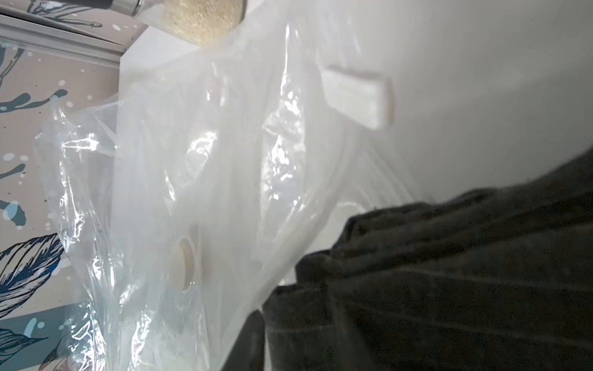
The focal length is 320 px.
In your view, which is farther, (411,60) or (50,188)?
(50,188)

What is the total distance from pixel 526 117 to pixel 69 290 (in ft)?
2.406

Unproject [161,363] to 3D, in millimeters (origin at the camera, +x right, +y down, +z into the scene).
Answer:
(-139, 167, 345)

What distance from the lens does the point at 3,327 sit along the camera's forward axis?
55.0 cm

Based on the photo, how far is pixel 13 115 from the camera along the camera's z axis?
1.753 feet

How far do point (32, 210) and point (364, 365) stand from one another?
68.7 centimetres

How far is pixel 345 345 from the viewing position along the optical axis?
8.3 cm

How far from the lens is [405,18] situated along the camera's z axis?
0.467 feet

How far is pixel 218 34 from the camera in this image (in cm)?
24.8

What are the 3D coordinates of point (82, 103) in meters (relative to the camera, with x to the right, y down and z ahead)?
(-0.420, -0.152, 0.599)

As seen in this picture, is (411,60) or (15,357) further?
(15,357)

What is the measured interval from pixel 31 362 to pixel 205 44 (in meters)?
0.637

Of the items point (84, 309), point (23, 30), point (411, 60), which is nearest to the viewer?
point (411, 60)

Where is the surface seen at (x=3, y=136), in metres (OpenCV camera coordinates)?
(-0.504, -0.080, 0.528)

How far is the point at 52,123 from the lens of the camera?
1.861ft

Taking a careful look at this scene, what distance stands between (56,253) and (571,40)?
73.9cm

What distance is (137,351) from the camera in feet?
1.286

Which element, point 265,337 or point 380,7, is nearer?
point 265,337

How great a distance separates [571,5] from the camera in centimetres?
10.0

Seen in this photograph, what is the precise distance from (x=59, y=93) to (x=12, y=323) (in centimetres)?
37.9

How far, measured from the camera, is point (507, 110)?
0.115 meters

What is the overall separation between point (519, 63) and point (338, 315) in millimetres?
104

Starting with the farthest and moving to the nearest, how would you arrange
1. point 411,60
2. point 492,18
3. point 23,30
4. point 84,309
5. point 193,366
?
1. point 84,309
2. point 23,30
3. point 193,366
4. point 411,60
5. point 492,18
